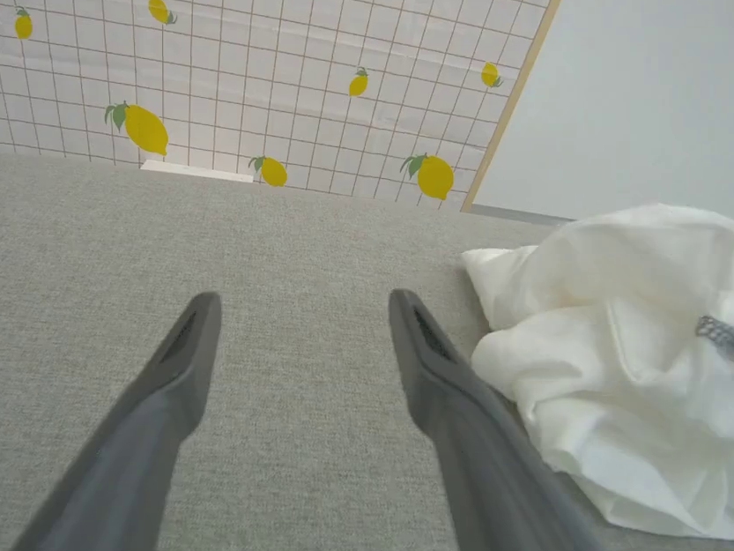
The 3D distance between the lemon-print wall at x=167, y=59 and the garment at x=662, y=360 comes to 80.2 cm.
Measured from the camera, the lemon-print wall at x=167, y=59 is 69.6 cm away.
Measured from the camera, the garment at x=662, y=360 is 17.6 cm away.
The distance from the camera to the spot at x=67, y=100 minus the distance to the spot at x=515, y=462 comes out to 63.4 cm.
